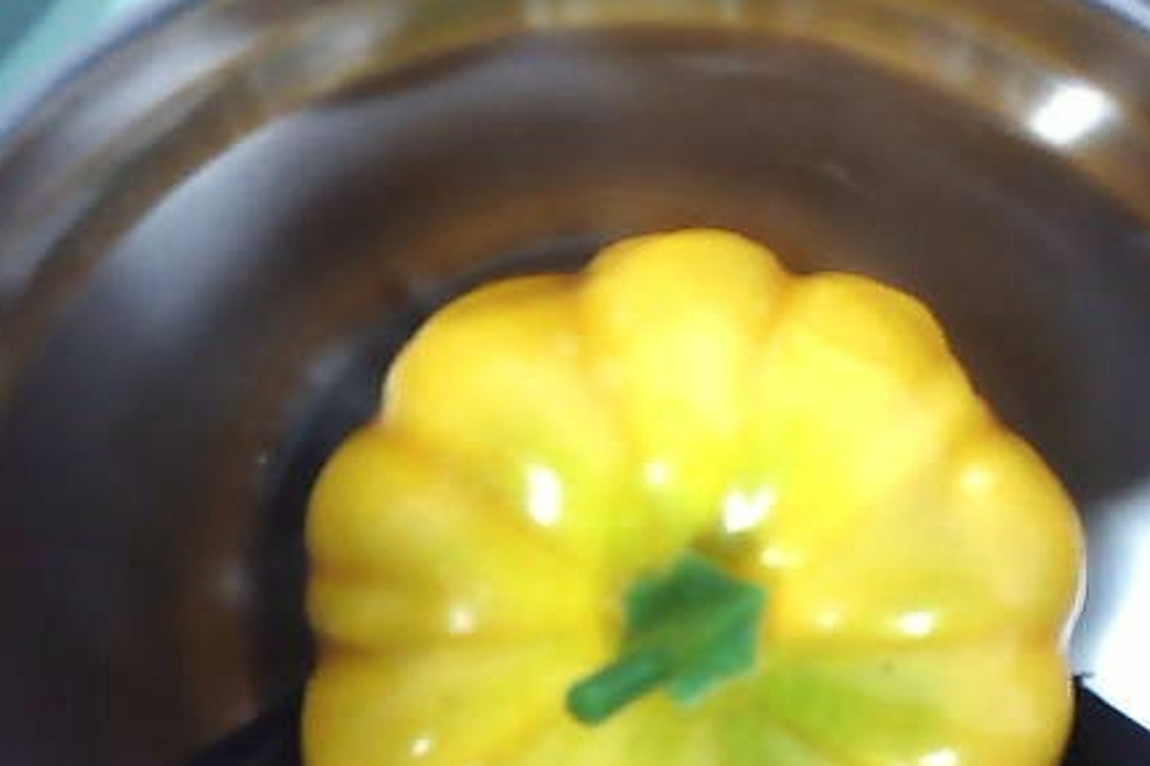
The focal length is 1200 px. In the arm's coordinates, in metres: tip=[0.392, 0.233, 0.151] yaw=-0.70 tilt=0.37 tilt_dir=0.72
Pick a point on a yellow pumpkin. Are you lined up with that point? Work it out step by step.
Yellow pumpkin: pixel (666, 602)
Where the gripper would land: (693, 725)
Gap right in the image ≈ -0.004 m
Gap up in the image ≈ 0.017 m
Image right, in the arm's axes = (cos(yaw), sin(yaw)) = (cos(-0.70), sin(-0.70)) = (0.765, -0.644)
Image up, in the arm's axes = (-sin(yaw), cos(yaw)) = (0.644, 0.765)
Move = gap right × image right + gap up × image up = -0.004 × (0.765, -0.644) + 0.017 × (0.644, 0.765) = (0.008, 0.016) m
New position = tip + move = (0.392, 0.233) + (0.008, 0.016) = (0.400, 0.249) m
Length of the move = √(0.008² + 0.016²) = 0.018 m
Lined up (within 0.02 m)? 0.018 < 0.02, so yes
